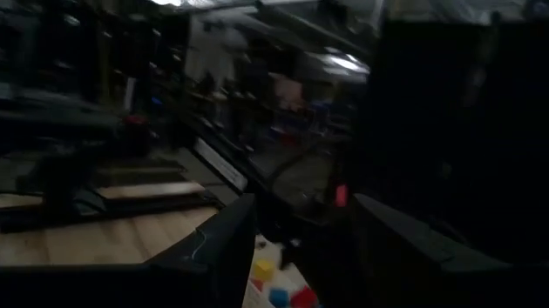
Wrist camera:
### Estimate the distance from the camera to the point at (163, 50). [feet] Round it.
16 feet

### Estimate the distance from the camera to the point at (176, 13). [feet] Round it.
16 feet

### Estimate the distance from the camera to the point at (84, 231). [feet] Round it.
2 feet

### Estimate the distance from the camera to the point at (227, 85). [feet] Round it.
17 feet

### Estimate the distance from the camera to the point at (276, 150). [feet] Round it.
17 feet

